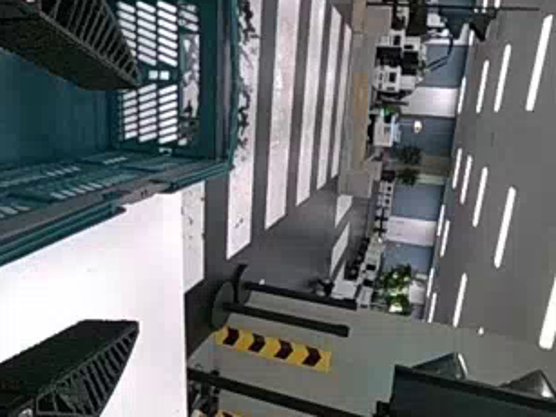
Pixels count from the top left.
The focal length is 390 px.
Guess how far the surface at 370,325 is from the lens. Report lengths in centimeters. ~297cm.
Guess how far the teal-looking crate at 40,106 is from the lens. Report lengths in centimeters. ~39cm.
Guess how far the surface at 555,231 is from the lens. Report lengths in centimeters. ~403cm.
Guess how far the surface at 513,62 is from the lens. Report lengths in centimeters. ~690cm.
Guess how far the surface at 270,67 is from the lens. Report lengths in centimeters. ~300cm.
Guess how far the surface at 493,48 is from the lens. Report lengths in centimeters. ~878cm.
